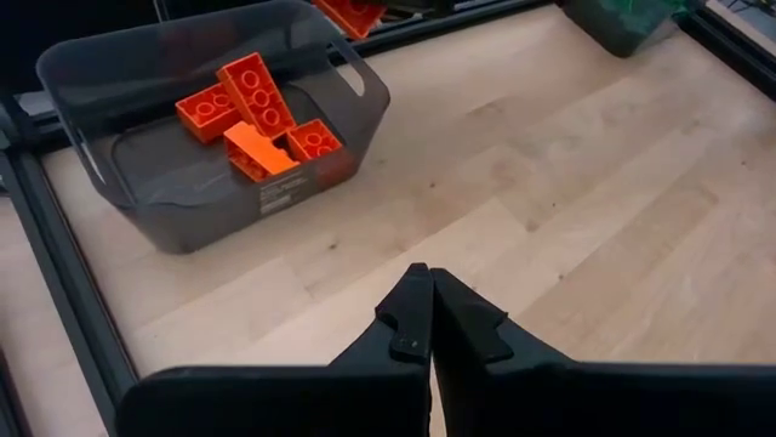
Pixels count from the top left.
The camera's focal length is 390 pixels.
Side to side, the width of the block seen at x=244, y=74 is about 3.8 cm.
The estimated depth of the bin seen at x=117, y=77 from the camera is 28.7 cm.
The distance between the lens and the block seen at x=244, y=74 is 30.8 cm.
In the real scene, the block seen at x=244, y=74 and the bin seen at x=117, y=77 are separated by 9.0 cm, point to point.
